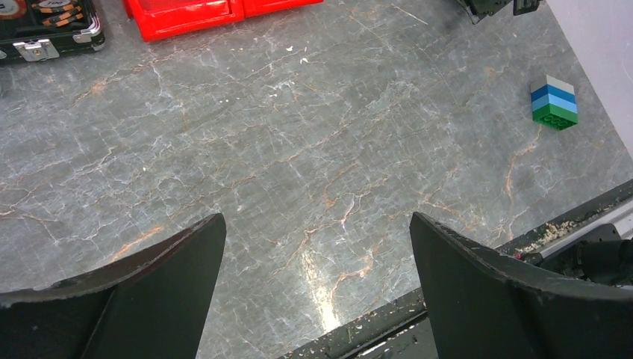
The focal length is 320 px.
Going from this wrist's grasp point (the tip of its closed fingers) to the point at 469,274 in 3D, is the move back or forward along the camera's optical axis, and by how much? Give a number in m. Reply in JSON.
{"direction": "back", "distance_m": 0.059}

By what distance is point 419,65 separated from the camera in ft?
1.649

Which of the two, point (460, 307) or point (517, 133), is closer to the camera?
point (460, 307)

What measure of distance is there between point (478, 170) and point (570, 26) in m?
0.450

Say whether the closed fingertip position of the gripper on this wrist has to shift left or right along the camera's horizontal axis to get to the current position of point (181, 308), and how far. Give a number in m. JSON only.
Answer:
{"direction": "left", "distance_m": 0.042}

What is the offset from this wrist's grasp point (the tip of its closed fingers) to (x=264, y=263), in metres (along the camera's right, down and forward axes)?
(-0.060, 0.071, 0.201)

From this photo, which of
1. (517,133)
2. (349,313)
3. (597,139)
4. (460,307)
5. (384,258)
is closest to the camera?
(460,307)

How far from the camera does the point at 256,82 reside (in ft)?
1.331

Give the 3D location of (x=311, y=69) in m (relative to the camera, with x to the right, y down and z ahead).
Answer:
(-0.014, -0.150, 0.437)

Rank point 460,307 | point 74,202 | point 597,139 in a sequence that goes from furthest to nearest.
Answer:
point 597,139
point 74,202
point 460,307

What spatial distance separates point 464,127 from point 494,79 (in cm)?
13.0

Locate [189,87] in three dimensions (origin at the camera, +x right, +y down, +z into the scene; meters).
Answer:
(-0.154, -0.110, 0.377)

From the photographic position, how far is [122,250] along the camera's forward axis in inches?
12.27

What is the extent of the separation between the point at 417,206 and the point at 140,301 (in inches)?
15.47

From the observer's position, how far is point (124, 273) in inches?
3.16

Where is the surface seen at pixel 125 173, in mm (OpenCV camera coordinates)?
(-203, -8, 330)

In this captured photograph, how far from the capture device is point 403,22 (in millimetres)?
517

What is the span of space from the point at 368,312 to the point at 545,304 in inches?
13.29

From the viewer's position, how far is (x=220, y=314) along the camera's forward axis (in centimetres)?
32.4

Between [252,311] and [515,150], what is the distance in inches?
18.32

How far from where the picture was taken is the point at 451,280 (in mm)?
103

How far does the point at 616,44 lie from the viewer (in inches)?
26.70

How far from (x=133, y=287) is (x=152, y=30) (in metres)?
0.355

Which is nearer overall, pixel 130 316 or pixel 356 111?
pixel 130 316

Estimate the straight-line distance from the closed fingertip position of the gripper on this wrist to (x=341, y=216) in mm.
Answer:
246

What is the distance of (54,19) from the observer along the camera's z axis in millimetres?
315

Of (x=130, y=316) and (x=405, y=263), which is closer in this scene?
(x=130, y=316)
